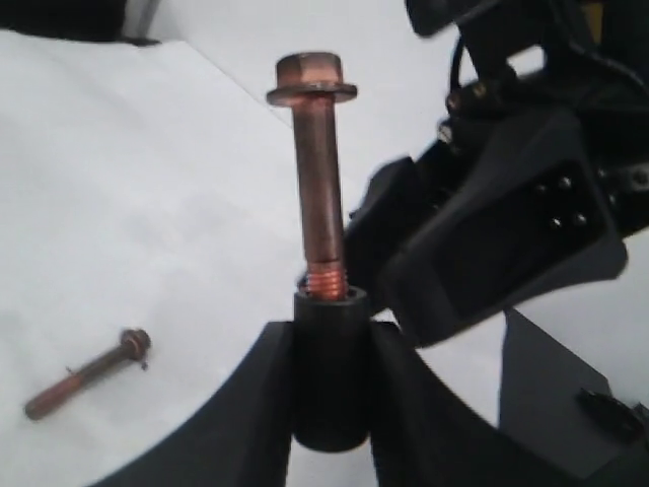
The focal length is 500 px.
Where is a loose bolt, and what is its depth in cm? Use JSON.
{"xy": [86, 371], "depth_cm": 26.7}
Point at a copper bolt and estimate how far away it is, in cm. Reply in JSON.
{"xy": [315, 182], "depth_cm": 10.4}
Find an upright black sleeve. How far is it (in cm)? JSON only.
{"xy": [331, 390], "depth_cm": 10.2}
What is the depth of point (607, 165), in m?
0.150
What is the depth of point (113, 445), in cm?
24.5
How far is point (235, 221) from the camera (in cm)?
45.7
